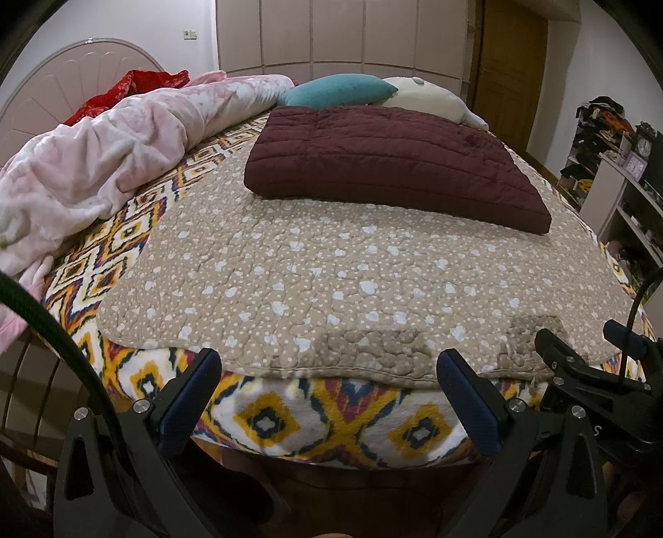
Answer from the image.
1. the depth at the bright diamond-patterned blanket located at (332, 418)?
It's roughly 6.9 inches from the lens.
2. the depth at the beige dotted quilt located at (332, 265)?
It's roughly 11.0 inches from the lens.
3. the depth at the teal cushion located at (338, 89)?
It's roughly 29.1 inches from the lens.
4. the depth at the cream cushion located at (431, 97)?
It's roughly 29.6 inches from the lens.
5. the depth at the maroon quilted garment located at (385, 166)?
It's roughly 12.5 inches from the lens.
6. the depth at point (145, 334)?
It's roughly 8.0 inches from the lens.
